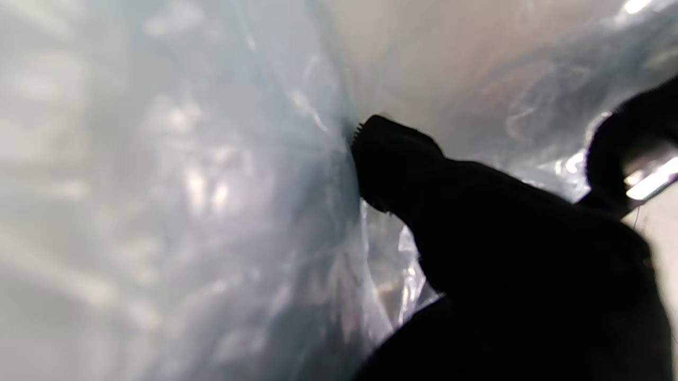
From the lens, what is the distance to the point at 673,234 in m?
0.63

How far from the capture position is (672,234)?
24.90 inches
